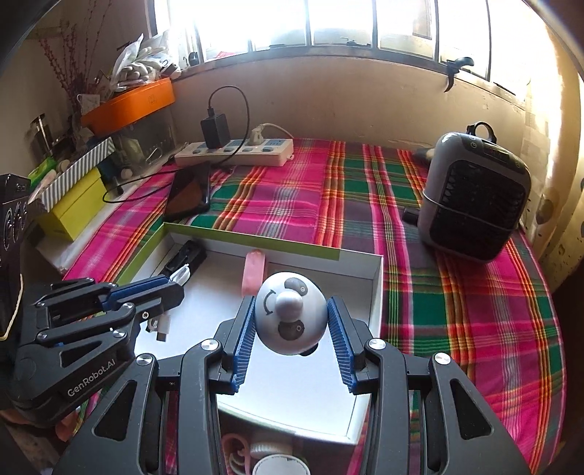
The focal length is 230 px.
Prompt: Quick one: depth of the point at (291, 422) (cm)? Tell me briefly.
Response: Relative to the camera, the point at (291, 422) sits at a depth of 12.5 cm.

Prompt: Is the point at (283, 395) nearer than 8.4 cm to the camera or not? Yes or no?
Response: no

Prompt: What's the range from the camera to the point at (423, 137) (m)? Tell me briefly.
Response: The point at (423, 137) lies at roughly 0.403 m from the camera.

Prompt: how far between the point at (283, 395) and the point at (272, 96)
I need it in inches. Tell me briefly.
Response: The distance separating the point at (283, 395) and the point at (272, 96) is roughly 21.4 in.

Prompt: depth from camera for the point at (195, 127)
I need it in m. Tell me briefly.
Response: In camera coordinates, the point at (195, 127) has a depth of 0.523 m.

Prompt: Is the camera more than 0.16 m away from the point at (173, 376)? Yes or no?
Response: no

